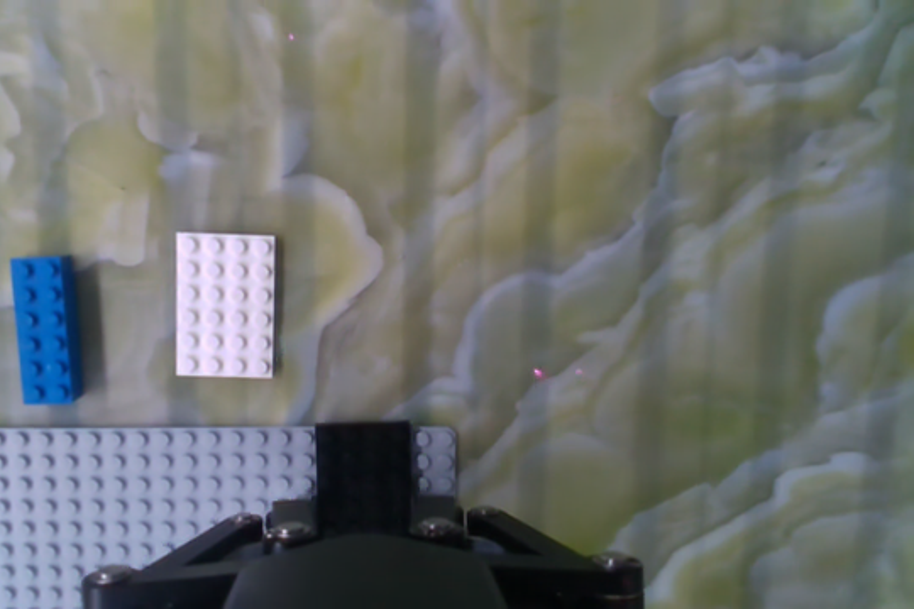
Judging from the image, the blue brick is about 0.05 m long.
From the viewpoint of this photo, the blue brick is 0.24 m away.
